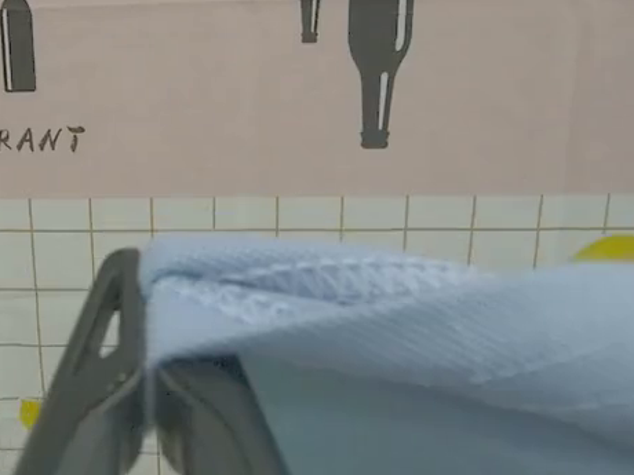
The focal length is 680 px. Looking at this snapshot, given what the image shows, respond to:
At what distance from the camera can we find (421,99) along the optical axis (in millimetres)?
543

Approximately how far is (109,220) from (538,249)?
338mm

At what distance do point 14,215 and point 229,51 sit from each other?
21.5 centimetres

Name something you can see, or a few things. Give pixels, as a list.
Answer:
- garment (554,415)

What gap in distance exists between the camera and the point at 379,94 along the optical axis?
0.536 meters

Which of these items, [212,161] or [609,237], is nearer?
[212,161]

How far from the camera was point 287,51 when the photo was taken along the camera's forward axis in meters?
0.514

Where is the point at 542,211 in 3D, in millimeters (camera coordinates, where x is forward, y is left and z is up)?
(582, -168, 21)

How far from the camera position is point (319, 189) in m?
0.546

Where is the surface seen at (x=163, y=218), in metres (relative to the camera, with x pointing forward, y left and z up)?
(0.528, 0.120, 0.016)

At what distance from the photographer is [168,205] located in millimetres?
527

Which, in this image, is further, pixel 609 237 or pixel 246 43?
pixel 609 237

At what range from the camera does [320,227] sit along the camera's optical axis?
55.3 cm

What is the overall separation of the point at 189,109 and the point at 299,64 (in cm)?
8.9

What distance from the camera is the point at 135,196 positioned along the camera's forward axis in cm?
52.0

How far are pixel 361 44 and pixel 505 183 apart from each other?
156 mm

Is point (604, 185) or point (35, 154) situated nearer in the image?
point (35, 154)

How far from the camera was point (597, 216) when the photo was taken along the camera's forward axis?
23.26 inches
